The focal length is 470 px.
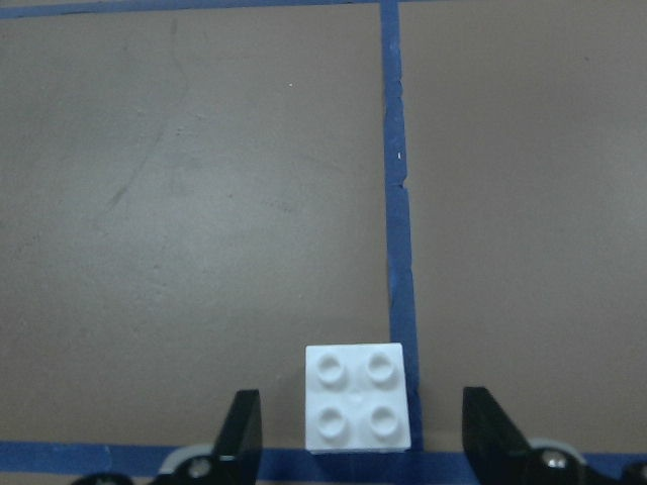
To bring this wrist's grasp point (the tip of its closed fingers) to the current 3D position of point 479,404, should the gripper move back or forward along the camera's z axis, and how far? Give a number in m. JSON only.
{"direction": "back", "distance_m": 0.022}

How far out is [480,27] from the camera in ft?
0.807

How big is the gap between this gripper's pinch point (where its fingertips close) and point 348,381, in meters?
0.019

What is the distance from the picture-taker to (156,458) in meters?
0.161

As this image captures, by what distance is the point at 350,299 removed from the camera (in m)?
0.183

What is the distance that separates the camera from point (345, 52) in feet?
0.803

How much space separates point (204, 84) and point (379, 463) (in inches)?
7.61

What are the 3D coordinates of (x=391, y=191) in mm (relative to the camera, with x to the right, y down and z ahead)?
(29, -22, 204)

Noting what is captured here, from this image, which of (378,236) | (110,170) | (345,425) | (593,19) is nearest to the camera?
(345,425)

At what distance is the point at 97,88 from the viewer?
245mm

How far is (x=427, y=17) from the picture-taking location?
25.2 centimetres

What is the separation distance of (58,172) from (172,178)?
2.22 inches

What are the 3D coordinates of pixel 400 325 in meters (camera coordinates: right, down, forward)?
(0.028, 0.031, 0.177)

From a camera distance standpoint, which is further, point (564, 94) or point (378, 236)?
point (564, 94)

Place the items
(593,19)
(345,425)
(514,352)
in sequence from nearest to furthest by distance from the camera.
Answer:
(345,425)
(514,352)
(593,19)

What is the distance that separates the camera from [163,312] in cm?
18.5

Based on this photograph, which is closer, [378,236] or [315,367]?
[315,367]

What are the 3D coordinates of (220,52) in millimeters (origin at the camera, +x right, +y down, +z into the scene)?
(-56, -102, 251)

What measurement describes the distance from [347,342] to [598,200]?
120 mm

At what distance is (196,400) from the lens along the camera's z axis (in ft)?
0.555

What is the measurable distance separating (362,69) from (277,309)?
0.132m

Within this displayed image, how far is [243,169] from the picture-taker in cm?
21.5

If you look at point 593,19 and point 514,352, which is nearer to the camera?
point 514,352

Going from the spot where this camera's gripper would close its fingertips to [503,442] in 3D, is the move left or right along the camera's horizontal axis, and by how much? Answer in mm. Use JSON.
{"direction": "right", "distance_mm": 33}

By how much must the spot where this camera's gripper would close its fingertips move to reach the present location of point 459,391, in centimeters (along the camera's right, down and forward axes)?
(3.5, -0.5, 0.4)

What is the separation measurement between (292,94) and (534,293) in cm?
14.4

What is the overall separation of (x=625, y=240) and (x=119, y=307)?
0.665 feet
